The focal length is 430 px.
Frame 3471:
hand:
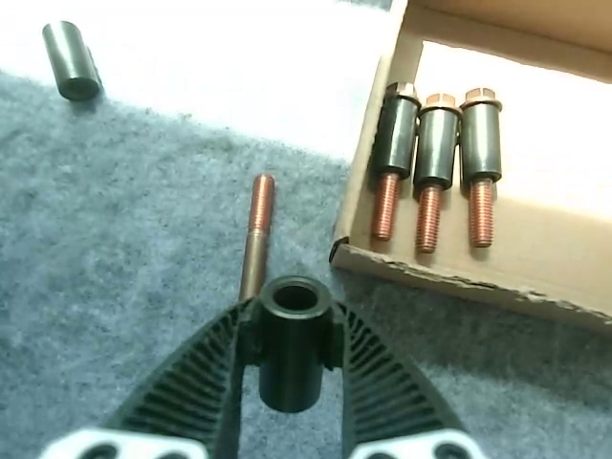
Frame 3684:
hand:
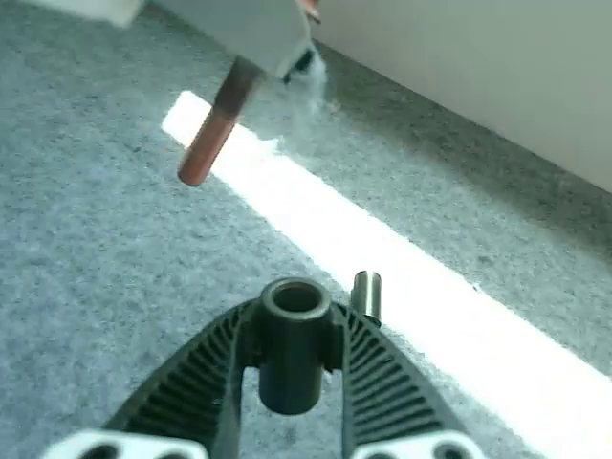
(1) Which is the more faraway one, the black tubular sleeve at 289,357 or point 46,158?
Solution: point 46,158
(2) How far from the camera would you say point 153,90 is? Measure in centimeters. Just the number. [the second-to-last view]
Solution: 21.5
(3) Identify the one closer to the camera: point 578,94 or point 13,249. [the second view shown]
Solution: point 13,249
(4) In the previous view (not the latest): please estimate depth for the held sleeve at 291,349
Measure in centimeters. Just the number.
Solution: 11.5
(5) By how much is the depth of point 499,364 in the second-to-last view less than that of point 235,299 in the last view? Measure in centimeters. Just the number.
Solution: 6.6
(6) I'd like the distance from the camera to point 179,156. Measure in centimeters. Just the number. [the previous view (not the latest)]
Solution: 20.6
